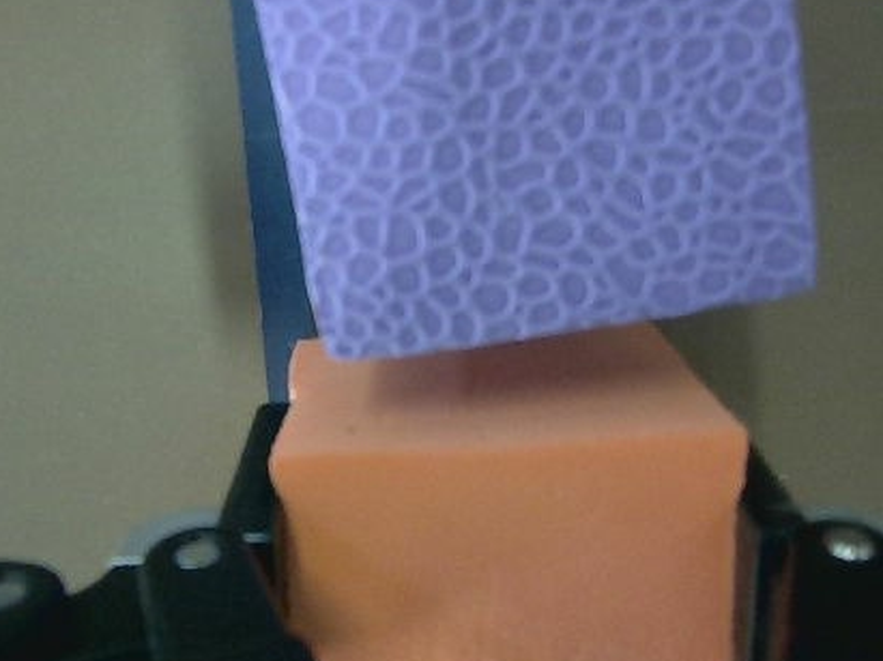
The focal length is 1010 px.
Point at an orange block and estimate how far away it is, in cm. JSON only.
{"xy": [512, 511], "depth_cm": 12.6}
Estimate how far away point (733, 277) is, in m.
0.12
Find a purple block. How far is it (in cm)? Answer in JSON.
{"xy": [525, 7], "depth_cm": 11.1}
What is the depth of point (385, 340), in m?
0.12
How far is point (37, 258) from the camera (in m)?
0.18
